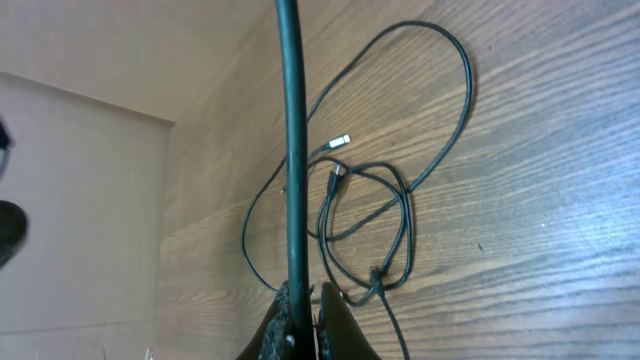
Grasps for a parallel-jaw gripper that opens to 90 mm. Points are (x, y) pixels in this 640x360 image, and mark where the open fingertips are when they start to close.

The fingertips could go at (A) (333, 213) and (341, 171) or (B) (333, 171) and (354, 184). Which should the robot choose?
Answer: B

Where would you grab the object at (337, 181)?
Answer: [[326, 181], [349, 204]]

